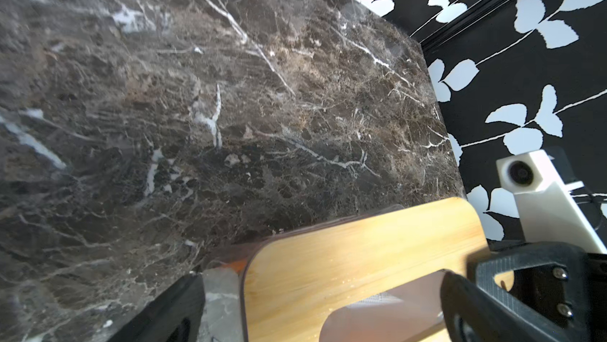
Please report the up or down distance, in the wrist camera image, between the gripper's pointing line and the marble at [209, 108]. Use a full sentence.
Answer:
The gripper-frame vertical offset from the gripper line to the marble at [209, 108] comes out to 0.6 centimetres up.
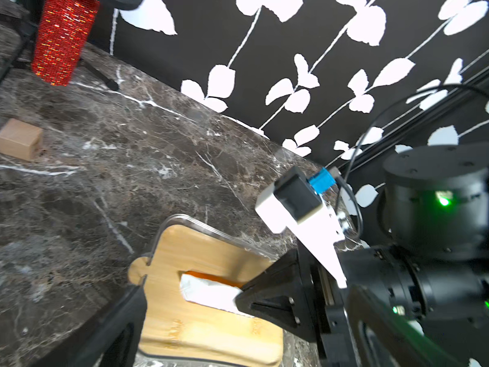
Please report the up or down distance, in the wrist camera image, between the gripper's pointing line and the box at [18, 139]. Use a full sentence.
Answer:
The gripper-frame vertical offset from the gripper line to the box comes out to 1.9 centimetres up.
